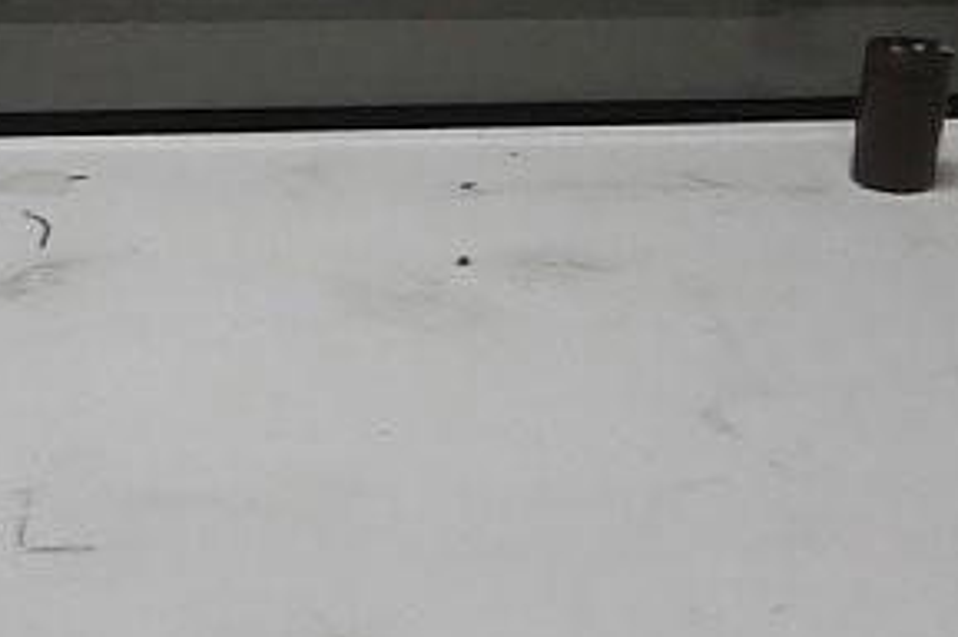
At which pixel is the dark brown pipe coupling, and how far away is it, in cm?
(903, 114), 57.7 cm
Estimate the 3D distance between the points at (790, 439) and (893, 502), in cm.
3.6
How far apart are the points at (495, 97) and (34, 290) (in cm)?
22.3
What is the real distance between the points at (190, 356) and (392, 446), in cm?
8.0
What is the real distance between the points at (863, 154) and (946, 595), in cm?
23.7
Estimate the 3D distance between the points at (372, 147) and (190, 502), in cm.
25.4
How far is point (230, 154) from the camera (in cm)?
64.4
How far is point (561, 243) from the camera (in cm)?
56.2
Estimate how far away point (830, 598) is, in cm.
38.2
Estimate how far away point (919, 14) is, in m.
0.653
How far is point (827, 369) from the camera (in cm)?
47.9
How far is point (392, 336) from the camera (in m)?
0.505
